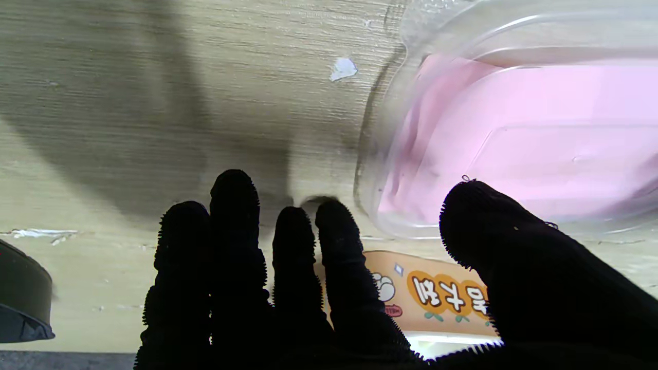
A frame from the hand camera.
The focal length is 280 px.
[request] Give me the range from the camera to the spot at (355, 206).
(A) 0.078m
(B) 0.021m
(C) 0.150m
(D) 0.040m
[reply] C
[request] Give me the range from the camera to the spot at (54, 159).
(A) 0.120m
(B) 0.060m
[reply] A
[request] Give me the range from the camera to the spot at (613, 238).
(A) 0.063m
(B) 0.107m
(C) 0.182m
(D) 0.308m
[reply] C
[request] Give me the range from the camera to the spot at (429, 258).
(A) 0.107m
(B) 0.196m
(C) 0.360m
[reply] B
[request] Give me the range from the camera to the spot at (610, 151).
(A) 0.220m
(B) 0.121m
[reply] B
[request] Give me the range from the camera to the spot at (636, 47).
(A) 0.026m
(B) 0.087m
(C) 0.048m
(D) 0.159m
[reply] B
